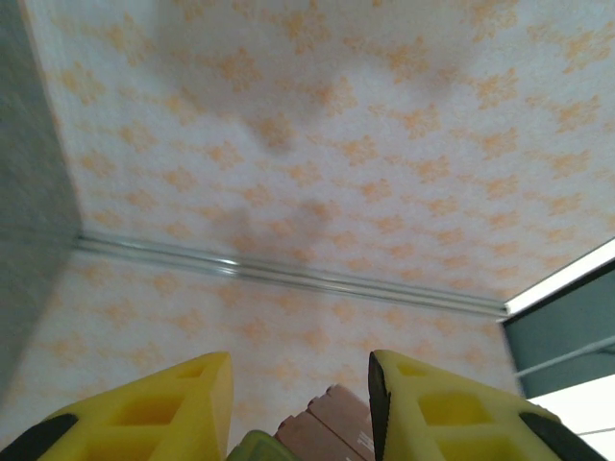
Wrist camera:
* **depth to the spot at pixel (555, 377):** 209.4 centimeters
* **the spot at pixel (434, 49) z distance from camera:** 42.3 centimeters
* **the spot at pixel (186, 314) → the spot at pixel (538, 358) length:** 232.8 centimeters
* **d(the spot at pixel (31, 30), the spot at pixel (555, 377)):** 261.7 centimeters
* **the spot at pixel (31, 30) vs the spot at pixel (538, 358) closest:** The spot at pixel (31, 30)
* **the spot at pixel (434, 49) to the spot at pixel (547, 364) straight line:** 237.8 centimeters
